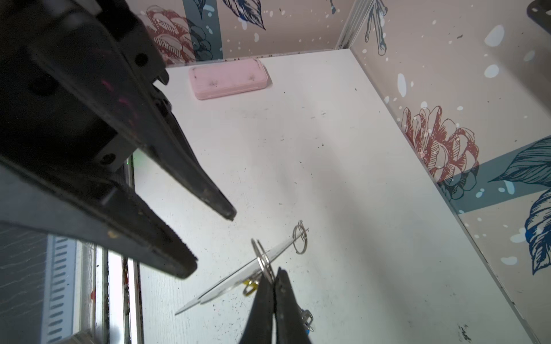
<question>What's the grasp width for the pink tray? Use inches. A rough figure will do. Answer in JSON.</question>
<answer>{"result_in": 4}</answer>
<question>Tell me the distance from the viewpoint to the pink tray. Use inches. A rough figure will do. Answer in JSON.</question>
<answer>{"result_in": 20}</answer>
<question>Guess the length of the pink tray. Use inches. A rough figure will do. Answer in JSON.</question>
<answer>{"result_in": 8}</answer>
